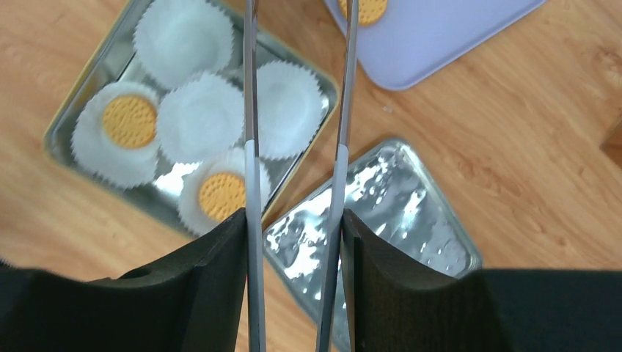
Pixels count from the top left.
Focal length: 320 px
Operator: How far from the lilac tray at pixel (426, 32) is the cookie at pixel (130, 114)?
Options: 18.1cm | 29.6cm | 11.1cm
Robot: 29.6cm
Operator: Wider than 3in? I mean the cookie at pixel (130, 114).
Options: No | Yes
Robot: No
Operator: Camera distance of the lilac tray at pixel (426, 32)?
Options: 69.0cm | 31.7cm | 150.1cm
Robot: 31.7cm
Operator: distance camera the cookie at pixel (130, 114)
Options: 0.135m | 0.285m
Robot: 0.285m
